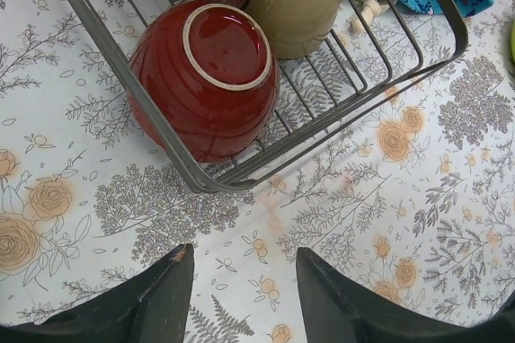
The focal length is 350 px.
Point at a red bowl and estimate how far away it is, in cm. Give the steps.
Pixel: (203, 60)
Edges: (168, 11), (258, 135)
Span in the image = sqrt((258 - 168)^2 + (135 - 11)^2) = 153 px
Real span ≈ 10.1 cm
Depth = focal length * real span / span in the image = 350 * 10.1 / 153 = 23.1 cm
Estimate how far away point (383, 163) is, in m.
0.371
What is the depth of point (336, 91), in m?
0.361
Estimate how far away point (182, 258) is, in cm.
12.7
